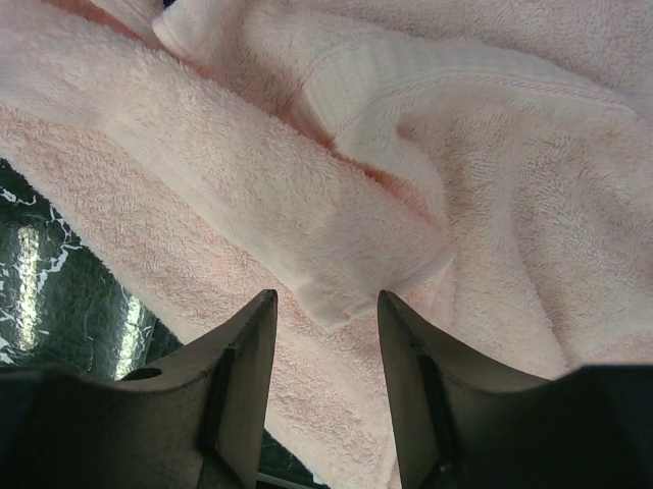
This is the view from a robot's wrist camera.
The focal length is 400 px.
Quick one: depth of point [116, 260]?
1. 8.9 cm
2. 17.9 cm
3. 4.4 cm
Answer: 2.
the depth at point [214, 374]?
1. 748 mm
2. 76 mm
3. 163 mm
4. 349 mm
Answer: 2.
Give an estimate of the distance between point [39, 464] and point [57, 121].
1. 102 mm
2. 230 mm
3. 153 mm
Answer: 3.
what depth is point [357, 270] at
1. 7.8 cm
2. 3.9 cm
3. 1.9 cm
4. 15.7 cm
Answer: 4.
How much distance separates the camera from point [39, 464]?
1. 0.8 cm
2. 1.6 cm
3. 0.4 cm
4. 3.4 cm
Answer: 4.
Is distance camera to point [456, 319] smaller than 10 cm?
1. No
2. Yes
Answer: 1.
